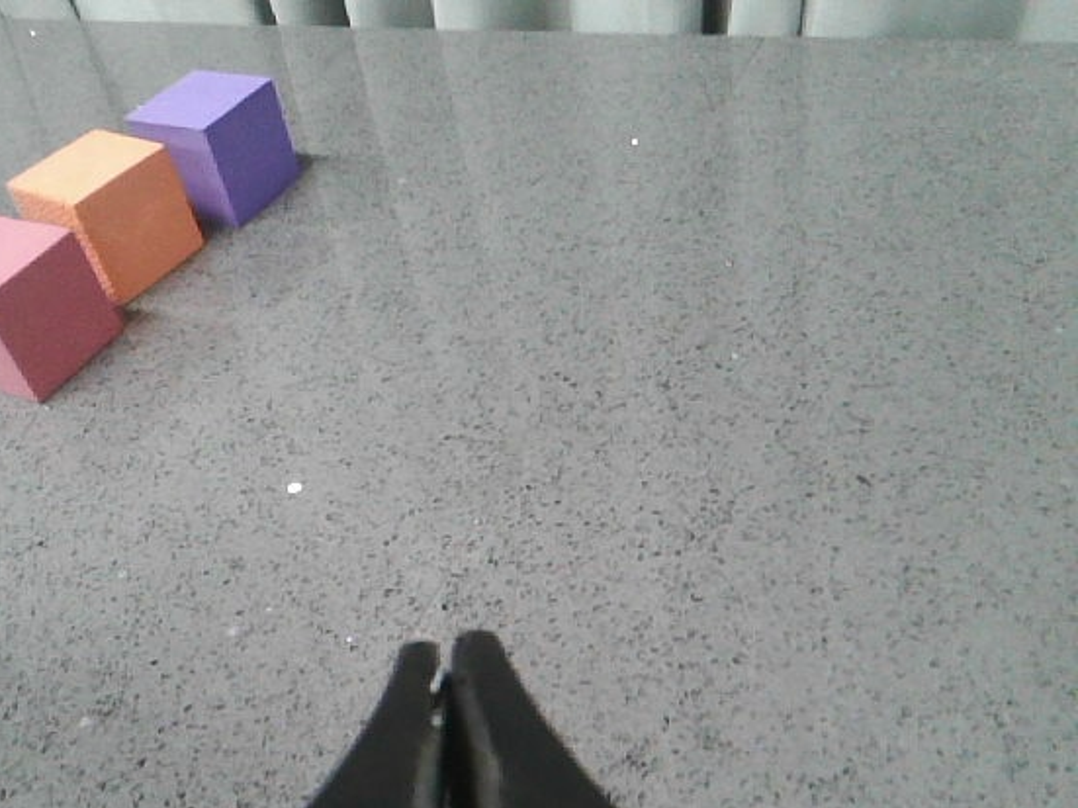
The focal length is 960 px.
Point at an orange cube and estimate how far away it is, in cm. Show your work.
Pixel: (110, 186)
Opposite edges: (69, 145), (158, 279)
Size in the image = √((158 - 69)² + (279 - 145)²) = 161 px
Physical size ≈ 8.2 cm
Depth = focal length × physical size / size in the image = 960 × 8.2 / 161 = 48.9 cm
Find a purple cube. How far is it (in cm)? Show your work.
Pixel: (220, 122)
Opposite edges: (180, 80), (273, 196)
Size in the image = √((273 - 180)² + (196 - 80)²) = 149 px
Physical size ≈ 8.2 cm
Depth = focal length × physical size / size in the image = 960 × 8.2 / 149 = 52.8 cm
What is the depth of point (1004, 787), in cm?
25.8
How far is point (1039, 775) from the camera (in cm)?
25.9
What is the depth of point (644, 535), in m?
0.339
